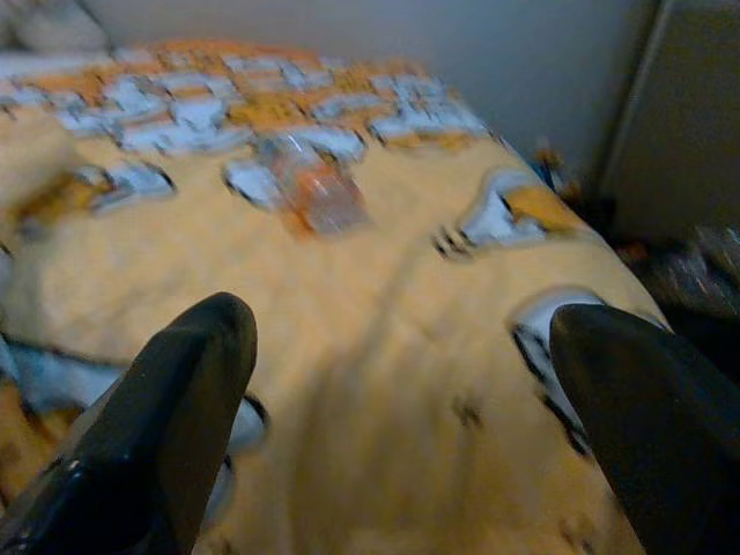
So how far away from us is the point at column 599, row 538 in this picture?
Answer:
295mm
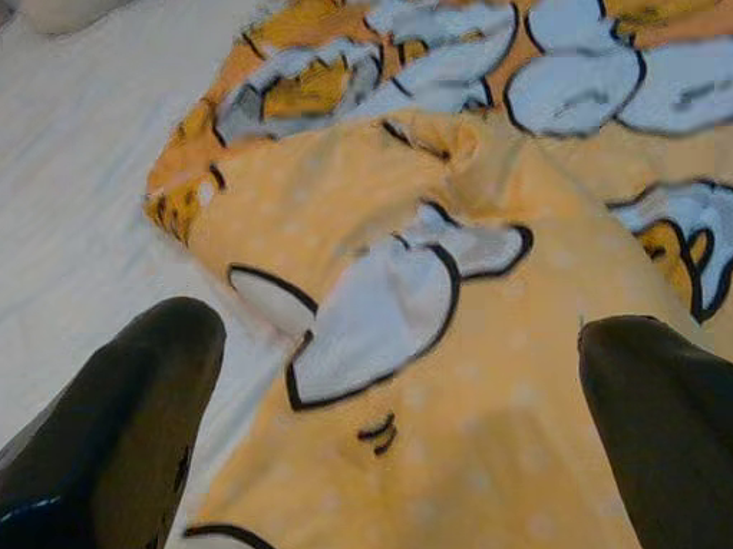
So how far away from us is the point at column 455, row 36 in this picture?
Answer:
544mm
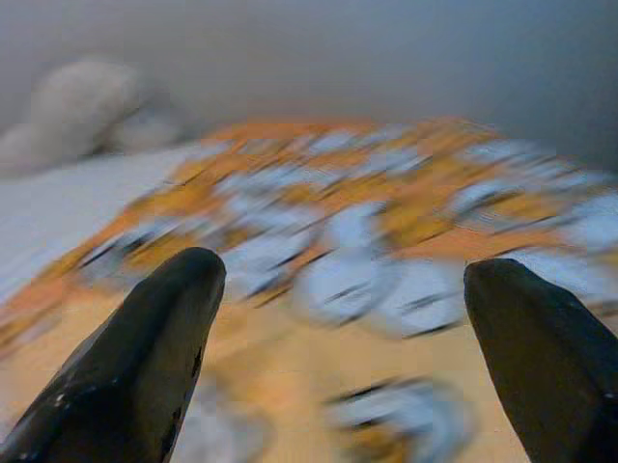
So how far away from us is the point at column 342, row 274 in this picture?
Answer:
434mm
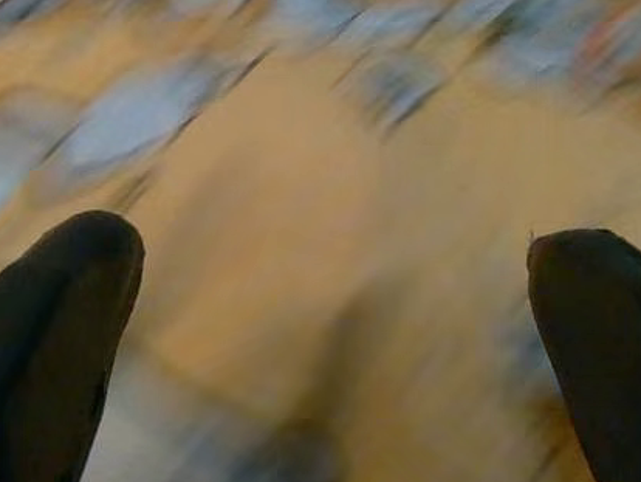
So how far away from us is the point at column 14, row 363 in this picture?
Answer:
63mm
